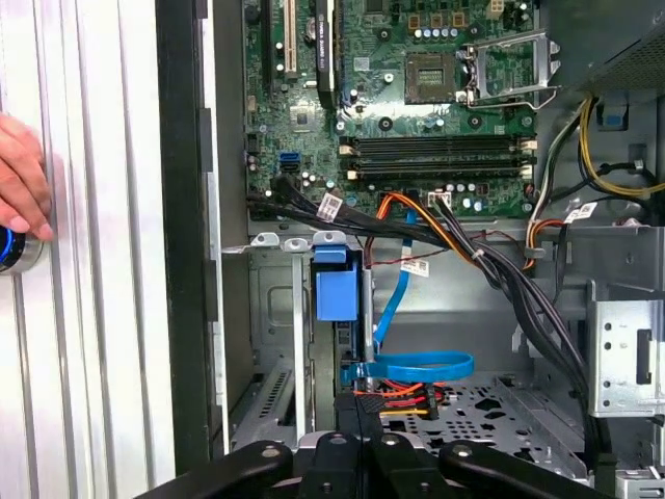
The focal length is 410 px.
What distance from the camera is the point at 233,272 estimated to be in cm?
32.2

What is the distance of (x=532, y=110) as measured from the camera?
0.344 metres

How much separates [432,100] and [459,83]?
27 mm

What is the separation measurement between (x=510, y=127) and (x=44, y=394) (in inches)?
19.62

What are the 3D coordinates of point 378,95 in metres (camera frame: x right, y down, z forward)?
(0.042, -0.136, 0.351)

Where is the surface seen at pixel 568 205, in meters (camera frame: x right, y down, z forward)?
(0.208, -0.043, 0.357)

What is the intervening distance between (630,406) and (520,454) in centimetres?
7.4

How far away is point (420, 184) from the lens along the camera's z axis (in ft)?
1.133

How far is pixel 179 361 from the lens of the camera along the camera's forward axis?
207mm

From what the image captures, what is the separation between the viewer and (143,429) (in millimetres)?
391

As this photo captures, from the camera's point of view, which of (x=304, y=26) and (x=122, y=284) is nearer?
(x=304, y=26)

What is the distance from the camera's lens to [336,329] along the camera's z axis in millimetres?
225

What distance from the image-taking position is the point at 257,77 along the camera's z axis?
35.3cm

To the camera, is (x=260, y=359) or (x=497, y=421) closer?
(x=497, y=421)

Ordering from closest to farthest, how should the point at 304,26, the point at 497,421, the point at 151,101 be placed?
the point at 497,421 < the point at 304,26 < the point at 151,101

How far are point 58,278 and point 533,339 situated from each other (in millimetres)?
410

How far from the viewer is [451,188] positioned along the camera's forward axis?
1.116 ft

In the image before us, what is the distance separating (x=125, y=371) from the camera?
1.287 feet

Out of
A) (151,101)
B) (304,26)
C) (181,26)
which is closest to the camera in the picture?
(181,26)

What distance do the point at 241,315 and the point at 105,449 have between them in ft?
0.686

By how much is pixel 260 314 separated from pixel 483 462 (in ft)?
0.964

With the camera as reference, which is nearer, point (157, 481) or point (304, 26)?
point (304, 26)

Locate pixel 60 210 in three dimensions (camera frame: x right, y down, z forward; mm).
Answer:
(-255, -41, 387)
